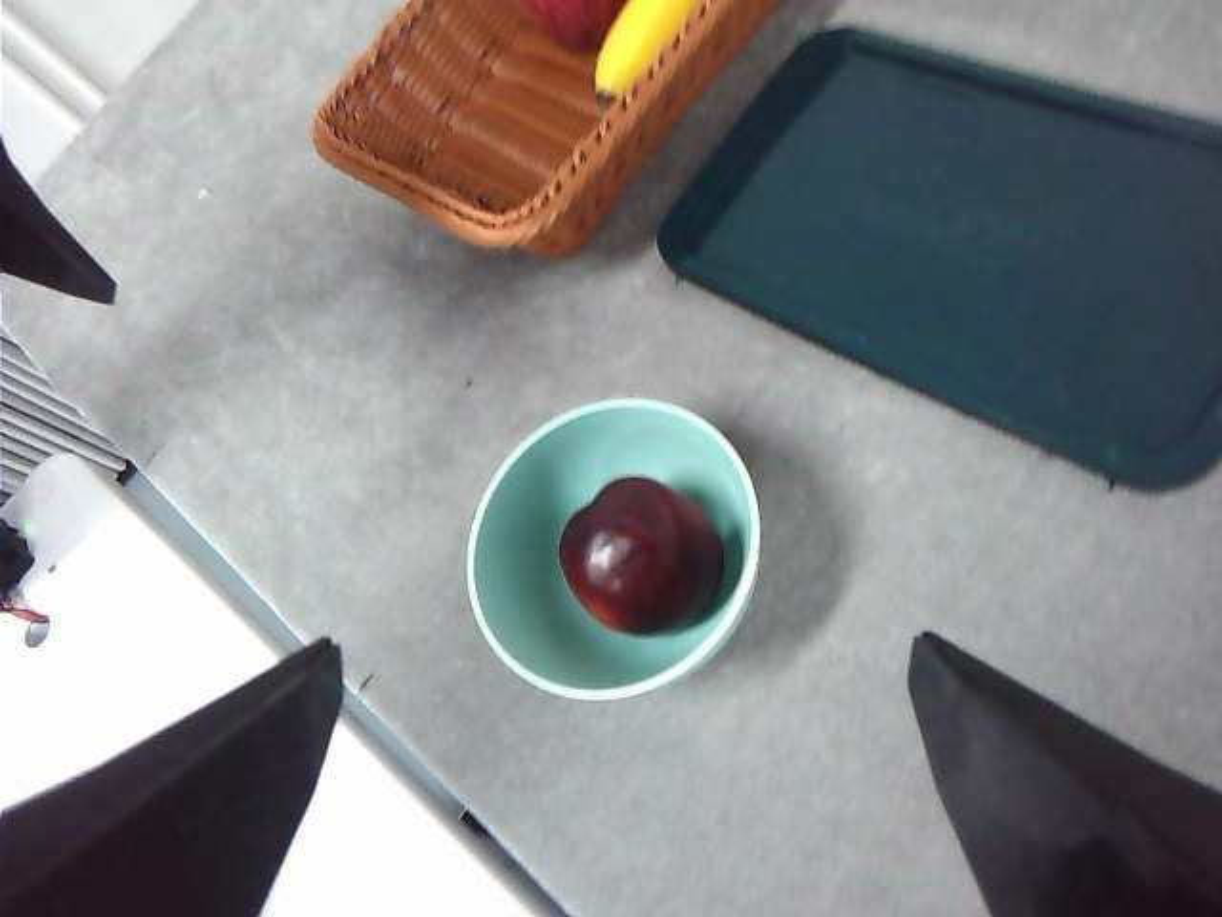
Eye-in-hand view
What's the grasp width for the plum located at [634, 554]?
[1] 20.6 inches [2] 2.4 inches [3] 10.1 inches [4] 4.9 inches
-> 2
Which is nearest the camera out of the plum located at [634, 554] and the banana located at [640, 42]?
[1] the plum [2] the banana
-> 1
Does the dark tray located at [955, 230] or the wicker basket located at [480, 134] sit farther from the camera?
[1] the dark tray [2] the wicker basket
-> 2
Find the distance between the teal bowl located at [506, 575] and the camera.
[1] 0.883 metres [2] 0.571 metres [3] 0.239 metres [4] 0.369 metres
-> 4
